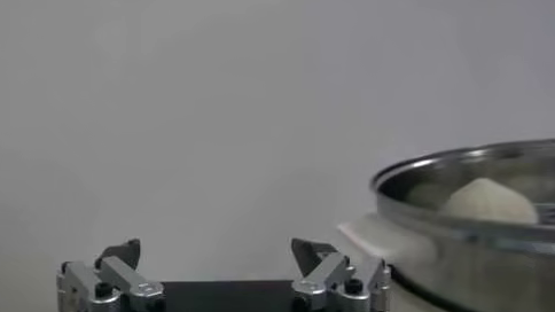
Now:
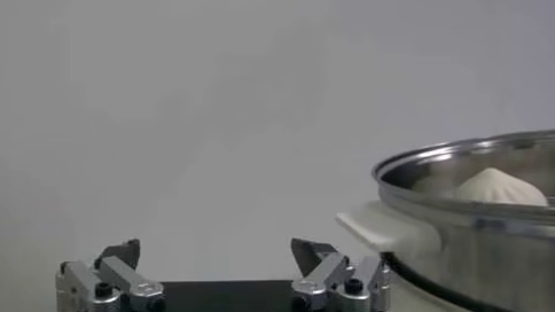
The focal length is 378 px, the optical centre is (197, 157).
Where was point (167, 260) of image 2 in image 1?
[168, 267]
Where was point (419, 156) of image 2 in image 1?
[414, 165]
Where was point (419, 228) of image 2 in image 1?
[415, 241]
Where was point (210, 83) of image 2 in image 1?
[208, 92]
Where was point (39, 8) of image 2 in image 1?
[37, 19]
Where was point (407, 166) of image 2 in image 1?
[403, 175]
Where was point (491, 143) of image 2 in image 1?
[481, 153]
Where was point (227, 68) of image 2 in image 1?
[224, 77]
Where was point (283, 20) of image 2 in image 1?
[279, 29]
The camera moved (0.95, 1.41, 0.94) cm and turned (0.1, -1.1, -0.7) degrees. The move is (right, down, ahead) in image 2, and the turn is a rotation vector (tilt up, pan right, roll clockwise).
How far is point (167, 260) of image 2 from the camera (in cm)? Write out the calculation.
Same point in image 1: (168, 267)
Lens distortion: small
With the camera's turn undone = (168, 267) rotated by (-0.1, 1.1, 0.7) degrees = (174, 267)
Parallax in x = 174 − 167 = 7 px, too small to triangulate
Depth ≈ 64.1 cm
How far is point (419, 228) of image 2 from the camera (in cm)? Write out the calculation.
Same point in image 1: (415, 241)
Lens distortion: small
With the camera's turn undone = (415, 241) rotated by (-0.1, 1.1, 0.7) degrees = (424, 245)
Parallax in y = 245 − 228 = 17 px
Pixels from centre = 245 − 157 = 88 px
Depth = (focal length × move down − pixels from centre × move ahead) ÷ parallax = (378 × 1.41 − 88 × 0.94) ÷ 17 = (532.98 − 82.72) ÷ 17 = 450.26 ÷ 17 = 26.5 cm
